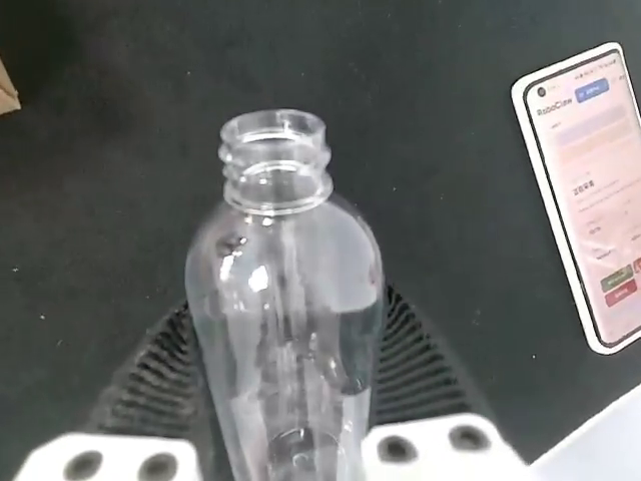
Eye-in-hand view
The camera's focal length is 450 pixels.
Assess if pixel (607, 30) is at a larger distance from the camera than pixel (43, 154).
Yes.

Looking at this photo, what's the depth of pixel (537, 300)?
249 millimetres.

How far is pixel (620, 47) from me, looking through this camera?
263 millimetres.

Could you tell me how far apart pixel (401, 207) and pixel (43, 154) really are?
158 millimetres.

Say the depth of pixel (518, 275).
245 millimetres.

